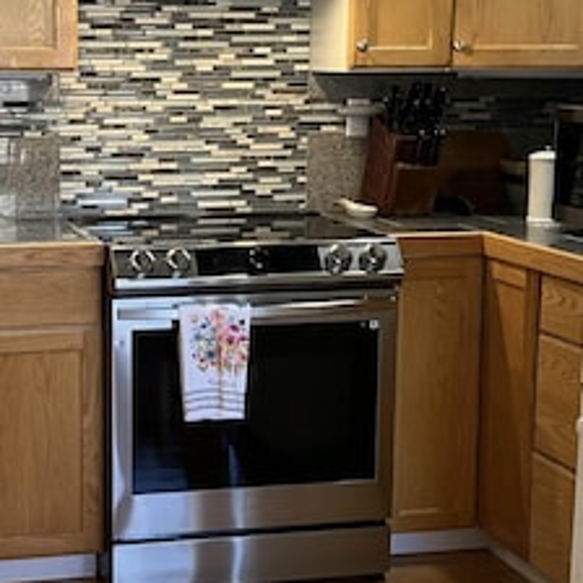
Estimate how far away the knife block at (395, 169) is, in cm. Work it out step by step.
Opposite edges: (382, 122), (383, 216)
Actual span ~ 27.5 cm
Span in pixels = sqrt((383 - 382)**2 + (216 - 122)**2) = 94 px
Focal length ~ 1270 px
Distance = focal length * actual span / span in pixels = 1270 * 27.5 / 94 = 371.5 cm
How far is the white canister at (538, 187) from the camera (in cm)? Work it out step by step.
Opposite edges: (542, 149), (539, 226)
Actual span ~ 21.5 cm
Span in pixels = sqrt((542 - 539)**2 + (226 - 149)**2) = 77 px
Distance = focal length * actual span / span in pixels = 1270 * 21.5 / 77 = 354.6 cm
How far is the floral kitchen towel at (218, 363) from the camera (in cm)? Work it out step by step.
Opposite edges: (213, 302), (218, 422)
Actual span ~ 29.8 cm
Span in pixels = sqrt((218 - 213)**2 + (422 - 302)**2) = 120 px
Distance = focal length * actual span / span in pixels = 1270 * 29.8 / 120 = 315.4 cm
